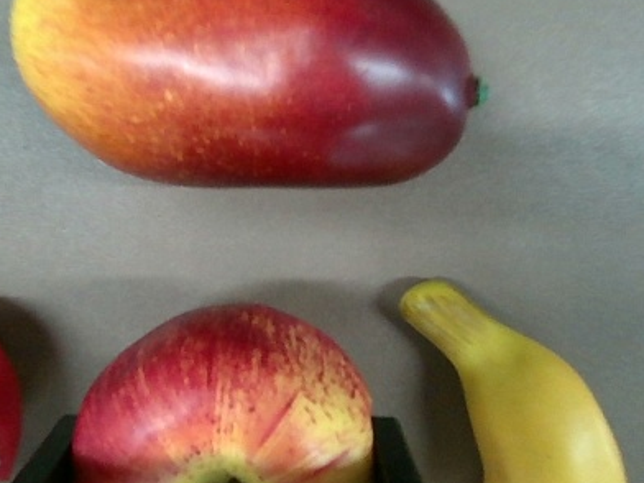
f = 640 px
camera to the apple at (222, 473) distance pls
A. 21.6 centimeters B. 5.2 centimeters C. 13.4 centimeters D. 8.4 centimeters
C
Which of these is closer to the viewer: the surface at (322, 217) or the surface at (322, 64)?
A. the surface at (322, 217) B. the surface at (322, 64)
B
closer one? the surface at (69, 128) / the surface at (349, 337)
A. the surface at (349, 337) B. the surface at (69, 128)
B
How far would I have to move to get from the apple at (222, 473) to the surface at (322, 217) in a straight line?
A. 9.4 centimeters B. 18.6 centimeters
A
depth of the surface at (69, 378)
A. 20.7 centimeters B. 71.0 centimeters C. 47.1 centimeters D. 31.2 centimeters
A
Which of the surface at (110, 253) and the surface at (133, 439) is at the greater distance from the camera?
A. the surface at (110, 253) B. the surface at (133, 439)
A
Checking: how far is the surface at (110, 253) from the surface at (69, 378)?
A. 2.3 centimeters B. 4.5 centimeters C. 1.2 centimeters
B
